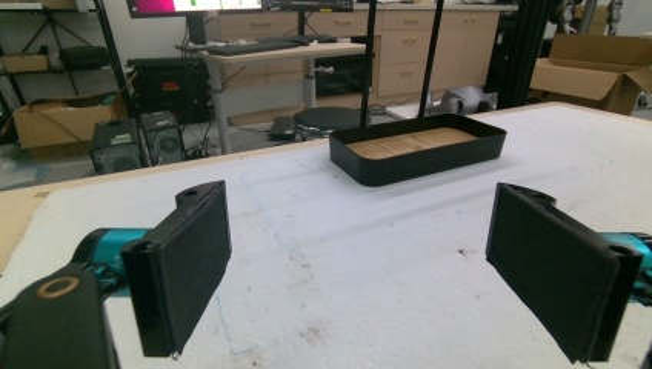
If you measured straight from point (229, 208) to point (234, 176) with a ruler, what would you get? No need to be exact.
approx. 7cm
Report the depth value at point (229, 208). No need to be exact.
approx. 31cm
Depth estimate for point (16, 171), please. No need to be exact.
approx. 191cm
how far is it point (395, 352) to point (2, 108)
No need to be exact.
approx. 323cm
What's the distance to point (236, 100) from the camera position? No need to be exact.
approx. 185cm
